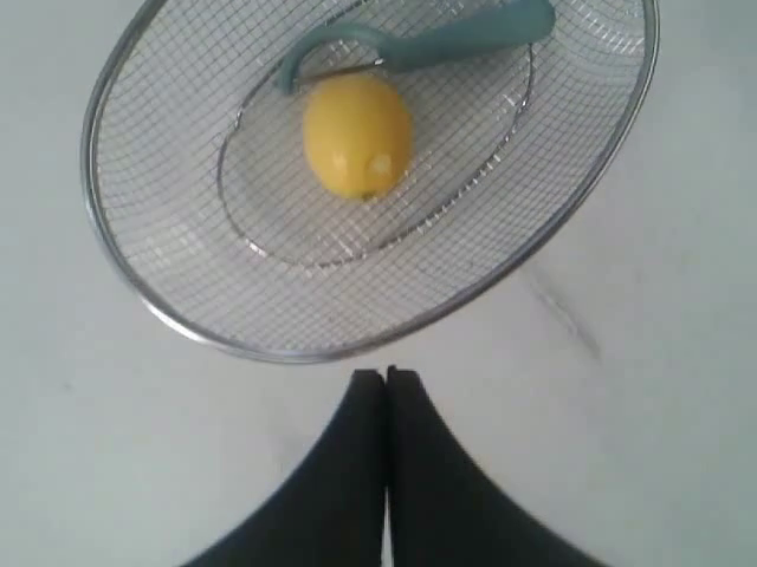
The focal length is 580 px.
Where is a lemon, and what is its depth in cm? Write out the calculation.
Position in the image: (358, 123)
Opposite edges: (357, 75), (357, 197)
Size in pixels = 197 - 75 = 122 px
True size: about 6.1 cm
Distance from the camera = focal length * true size / size in pixels = 580 * 6.1 / 122 = 29.0 cm
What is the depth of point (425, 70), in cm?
34.4
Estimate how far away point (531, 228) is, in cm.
34.6
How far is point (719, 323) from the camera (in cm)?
35.7
